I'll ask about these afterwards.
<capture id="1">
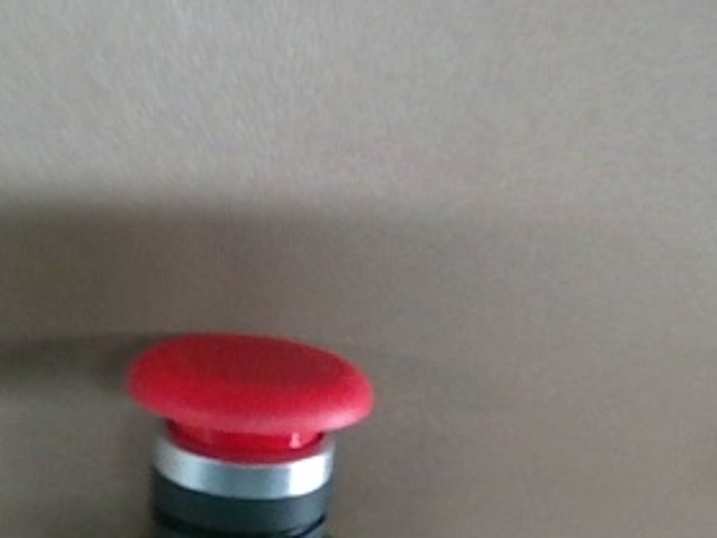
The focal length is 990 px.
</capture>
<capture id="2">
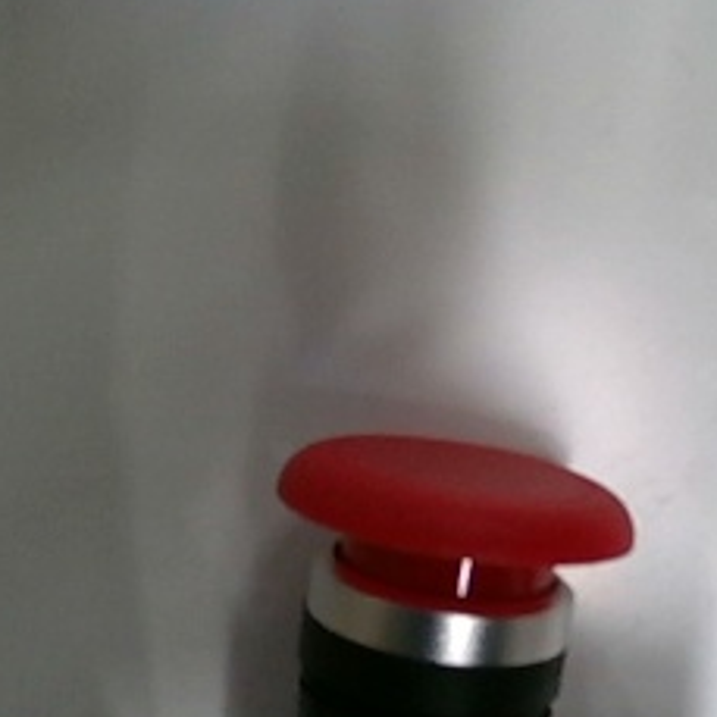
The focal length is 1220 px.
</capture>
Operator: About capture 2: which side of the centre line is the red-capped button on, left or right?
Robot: right
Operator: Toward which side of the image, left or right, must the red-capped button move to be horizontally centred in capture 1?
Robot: right
